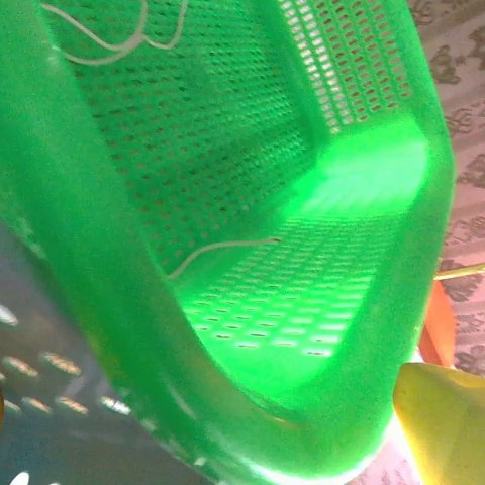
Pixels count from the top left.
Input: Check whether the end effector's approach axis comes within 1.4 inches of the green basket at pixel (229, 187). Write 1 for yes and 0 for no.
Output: 1
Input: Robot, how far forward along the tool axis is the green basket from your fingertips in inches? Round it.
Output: ~6 inches
